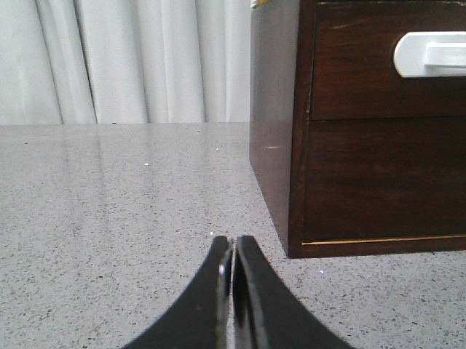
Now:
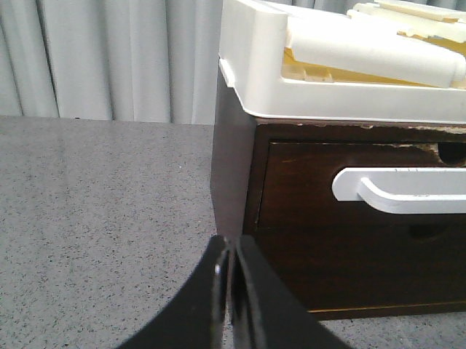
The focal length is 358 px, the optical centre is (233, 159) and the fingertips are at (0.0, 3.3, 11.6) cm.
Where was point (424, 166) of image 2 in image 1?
out of view
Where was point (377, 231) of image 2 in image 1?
[453, 124]
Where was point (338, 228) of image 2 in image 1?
[405, 120]
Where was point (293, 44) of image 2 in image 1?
out of view
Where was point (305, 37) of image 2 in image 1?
out of view
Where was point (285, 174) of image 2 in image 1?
[337, 46]
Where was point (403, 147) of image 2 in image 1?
out of view
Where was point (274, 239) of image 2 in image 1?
[330, 137]
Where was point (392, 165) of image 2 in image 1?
[462, 28]
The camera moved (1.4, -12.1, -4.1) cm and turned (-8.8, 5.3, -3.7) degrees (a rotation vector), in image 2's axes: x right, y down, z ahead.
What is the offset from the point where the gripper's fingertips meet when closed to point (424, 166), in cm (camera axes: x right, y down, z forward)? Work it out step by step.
Same point in image 1: out of view, so can't triangulate
Depth ≈ 29.2 cm
Right of the camera ≈ 15.4 cm
Down from the camera ≈ 0.6 cm
Offset = (right, down, depth) − fingertips = (15.4, 0.6, 29.2) − (0.0, 3.3, 11.6) = (15.4, -2.7, 17.6) cm
Between the fingers? no
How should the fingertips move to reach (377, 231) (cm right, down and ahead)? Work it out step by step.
Same point in image 1: (453, 124)
Lens distortion: small
With the camera's turn undone = (453, 124) rotated by (8.8, -5.3, 3.7) degrees = (418, 84)
Disparity in y = 84 − 231 = -147 px
Pixels from centre = 84 − 159 = -75 px
Depth = (focal length × move down − pixels from centre × move ahead) ÷ disparity = (358 × (-12.1) − (-75) × (-4.1)) ÷ (-147) = (-4331.8 − 307.5) ÷ (-147) = -4639.3 ÷ (-147) = 31.6 cm
Right of the camera = (x − centre x) × depth ÷ focal length = (377 − 233) × 31.6 ÷ 358 = 12.7 cm
Down from the camera = (y − centre y) × depth ÷ focal length = (231 − 159) × 31.6 ÷ 358 = 6.4 cm
Offset = (right, down, depth) − fingertips = (12.7, 6.4, 31.6) − (0.0, 3.3, 11.6) = (12.7, 3.1, 20.0) cm
Between the fingers? no
